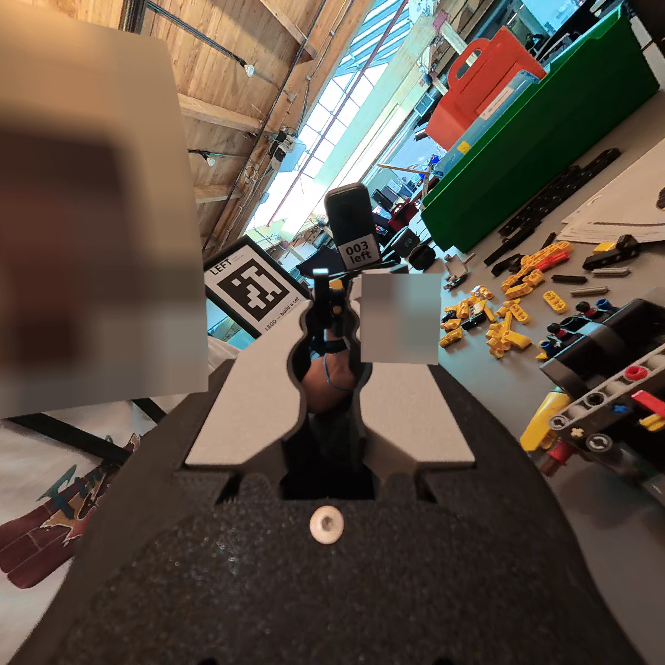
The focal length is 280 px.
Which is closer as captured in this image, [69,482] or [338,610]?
[338,610]

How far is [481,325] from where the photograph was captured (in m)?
0.278

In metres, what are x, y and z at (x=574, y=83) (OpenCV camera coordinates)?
(0.288, -0.297, 0.333)

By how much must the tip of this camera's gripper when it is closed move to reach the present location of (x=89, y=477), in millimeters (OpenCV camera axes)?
(-215, 144, 96)

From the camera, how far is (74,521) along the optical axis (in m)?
0.228

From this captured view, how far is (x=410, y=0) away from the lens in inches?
188.84

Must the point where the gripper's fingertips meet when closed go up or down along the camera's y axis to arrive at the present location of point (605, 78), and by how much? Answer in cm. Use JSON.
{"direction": "up", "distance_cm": 28.2}

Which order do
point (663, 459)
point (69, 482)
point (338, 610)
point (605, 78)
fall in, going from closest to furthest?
point (338, 610) → point (663, 459) → point (69, 482) → point (605, 78)

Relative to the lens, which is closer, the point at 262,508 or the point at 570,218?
the point at 262,508

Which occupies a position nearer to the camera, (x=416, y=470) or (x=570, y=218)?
(x=416, y=470)

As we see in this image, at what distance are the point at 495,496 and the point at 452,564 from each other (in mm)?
19

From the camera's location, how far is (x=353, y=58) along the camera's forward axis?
496.8 centimetres

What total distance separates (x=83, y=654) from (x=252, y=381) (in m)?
0.056

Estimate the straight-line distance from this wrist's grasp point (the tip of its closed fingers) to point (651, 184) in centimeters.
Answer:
28.3

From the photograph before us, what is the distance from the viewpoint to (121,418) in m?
0.286

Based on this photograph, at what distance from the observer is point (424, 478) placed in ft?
0.201

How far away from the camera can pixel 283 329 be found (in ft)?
0.360

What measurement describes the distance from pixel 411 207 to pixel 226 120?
8.724 feet

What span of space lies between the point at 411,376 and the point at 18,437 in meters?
0.329

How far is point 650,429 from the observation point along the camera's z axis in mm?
94

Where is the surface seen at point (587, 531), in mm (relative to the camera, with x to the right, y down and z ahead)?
(102, 80, 112)

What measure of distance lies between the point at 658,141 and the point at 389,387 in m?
0.384

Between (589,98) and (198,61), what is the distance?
4.176 m

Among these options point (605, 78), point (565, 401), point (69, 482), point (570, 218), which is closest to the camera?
point (565, 401)

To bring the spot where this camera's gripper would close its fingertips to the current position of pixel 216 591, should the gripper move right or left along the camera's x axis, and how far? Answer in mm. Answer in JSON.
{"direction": "left", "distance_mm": 17}

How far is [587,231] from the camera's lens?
0.806ft

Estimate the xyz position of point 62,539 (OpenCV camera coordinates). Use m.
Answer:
(-0.212, 0.162, 0.219)
